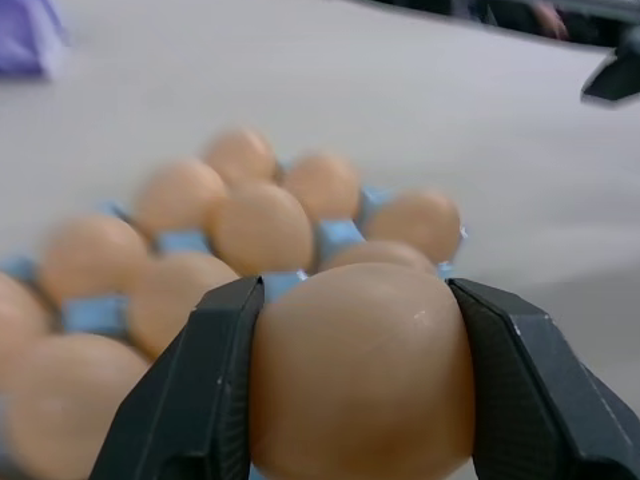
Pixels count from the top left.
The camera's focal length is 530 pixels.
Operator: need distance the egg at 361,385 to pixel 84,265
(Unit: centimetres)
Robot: 12.9
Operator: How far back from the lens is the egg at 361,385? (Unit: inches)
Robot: 3.1
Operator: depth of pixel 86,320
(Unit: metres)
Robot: 0.163
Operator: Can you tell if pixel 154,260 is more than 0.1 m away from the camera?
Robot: Yes.
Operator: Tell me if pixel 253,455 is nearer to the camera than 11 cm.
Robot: Yes.
